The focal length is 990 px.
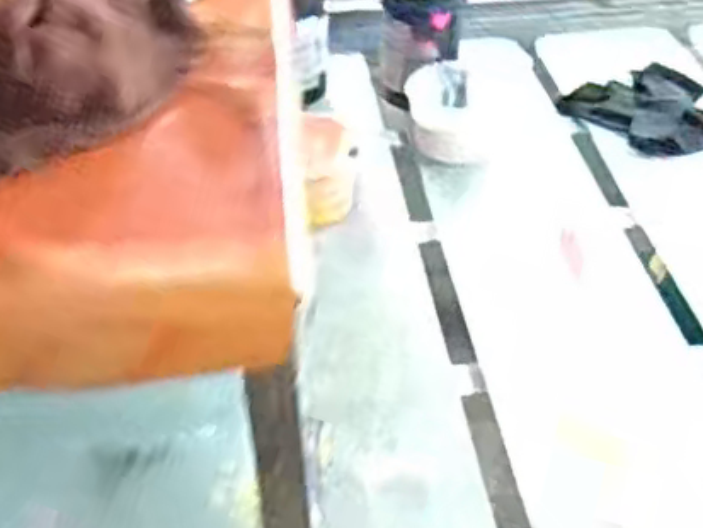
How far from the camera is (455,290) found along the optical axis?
41.38 inches

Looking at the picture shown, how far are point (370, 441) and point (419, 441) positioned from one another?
0.04 m

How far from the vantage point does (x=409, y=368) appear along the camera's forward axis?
0.95 m

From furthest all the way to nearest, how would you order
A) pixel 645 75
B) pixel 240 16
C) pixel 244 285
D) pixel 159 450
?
pixel 645 75, pixel 159 450, pixel 240 16, pixel 244 285

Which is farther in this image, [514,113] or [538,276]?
[514,113]

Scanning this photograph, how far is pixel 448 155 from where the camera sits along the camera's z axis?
123.7 centimetres

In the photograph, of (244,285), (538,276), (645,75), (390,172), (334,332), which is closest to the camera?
(244,285)

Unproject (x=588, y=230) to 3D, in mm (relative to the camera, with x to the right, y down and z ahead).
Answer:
(266, -37, 1131)

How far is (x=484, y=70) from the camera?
1.36m

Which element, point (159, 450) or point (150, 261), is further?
point (159, 450)

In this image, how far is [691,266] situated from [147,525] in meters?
0.64

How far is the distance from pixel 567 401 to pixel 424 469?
0.16m

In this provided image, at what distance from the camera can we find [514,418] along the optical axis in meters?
0.91

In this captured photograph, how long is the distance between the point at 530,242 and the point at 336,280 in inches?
9.28

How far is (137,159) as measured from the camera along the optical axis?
1.534 ft

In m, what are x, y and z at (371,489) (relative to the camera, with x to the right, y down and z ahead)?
(0.017, 0.187, 0.827)

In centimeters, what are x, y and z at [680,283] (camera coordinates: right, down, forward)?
(34.3, 2.0, 105.4)

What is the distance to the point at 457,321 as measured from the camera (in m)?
1.01

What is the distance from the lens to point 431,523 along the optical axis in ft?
2.63

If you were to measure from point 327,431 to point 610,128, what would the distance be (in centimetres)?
61.3

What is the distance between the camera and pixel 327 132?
1.11 metres

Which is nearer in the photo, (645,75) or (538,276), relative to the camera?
(538,276)

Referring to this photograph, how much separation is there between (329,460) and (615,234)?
0.46m
